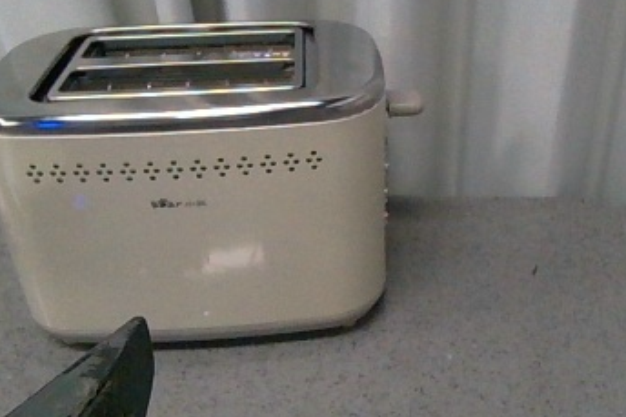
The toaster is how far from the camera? approximately 42.6 cm
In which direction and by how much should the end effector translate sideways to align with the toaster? 12.1 cm to the left
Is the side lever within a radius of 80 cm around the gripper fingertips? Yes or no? yes
